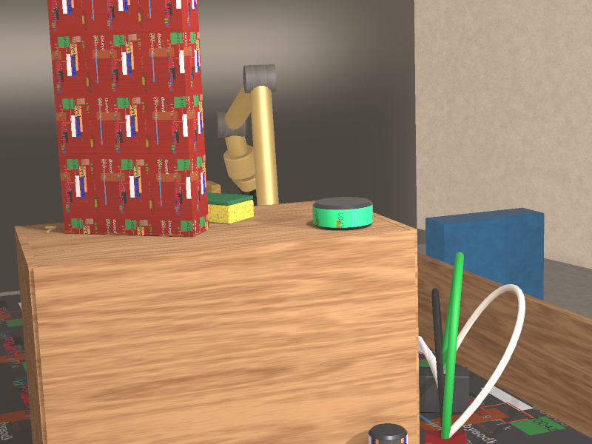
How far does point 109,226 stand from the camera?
1.42 metres

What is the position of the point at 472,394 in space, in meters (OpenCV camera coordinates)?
(0.328, 0.321, 1.871)

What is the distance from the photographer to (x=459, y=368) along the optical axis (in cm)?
181.1

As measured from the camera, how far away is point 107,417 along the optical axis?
4.207 ft

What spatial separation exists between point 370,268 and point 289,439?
257mm

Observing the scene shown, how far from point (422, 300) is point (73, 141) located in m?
1.18

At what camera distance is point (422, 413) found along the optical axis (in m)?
1.79

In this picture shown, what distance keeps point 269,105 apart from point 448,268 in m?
0.56

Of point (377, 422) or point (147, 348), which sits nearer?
point (147, 348)

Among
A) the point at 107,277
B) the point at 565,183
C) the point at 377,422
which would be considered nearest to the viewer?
the point at 107,277

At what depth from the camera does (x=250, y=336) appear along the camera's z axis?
4.352ft

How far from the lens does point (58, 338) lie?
1246 millimetres

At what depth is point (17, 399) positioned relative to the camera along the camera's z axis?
6.316 feet

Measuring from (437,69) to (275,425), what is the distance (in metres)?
5.73

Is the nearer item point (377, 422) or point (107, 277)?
point (107, 277)

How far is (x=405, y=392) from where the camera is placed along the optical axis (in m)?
1.41

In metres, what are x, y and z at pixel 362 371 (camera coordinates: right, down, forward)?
(0.092, 0.206, 1.387)

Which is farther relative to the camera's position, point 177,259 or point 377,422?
point 377,422

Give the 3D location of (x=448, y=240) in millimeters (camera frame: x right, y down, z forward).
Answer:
(708, 88, 4690)

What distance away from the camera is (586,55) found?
5688 millimetres

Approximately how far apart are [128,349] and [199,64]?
15.84 inches

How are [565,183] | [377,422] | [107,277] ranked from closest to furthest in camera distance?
1. [107,277]
2. [377,422]
3. [565,183]

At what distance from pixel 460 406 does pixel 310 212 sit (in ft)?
1.61
